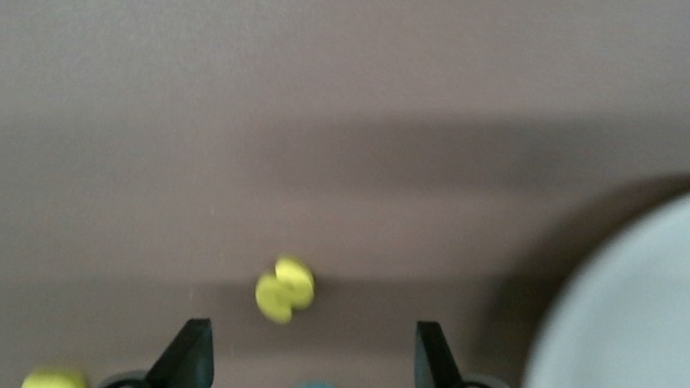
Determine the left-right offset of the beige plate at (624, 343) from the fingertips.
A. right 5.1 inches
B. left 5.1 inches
A
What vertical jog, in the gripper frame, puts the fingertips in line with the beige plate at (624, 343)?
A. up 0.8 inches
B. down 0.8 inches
B
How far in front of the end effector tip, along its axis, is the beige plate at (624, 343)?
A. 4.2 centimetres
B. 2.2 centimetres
A
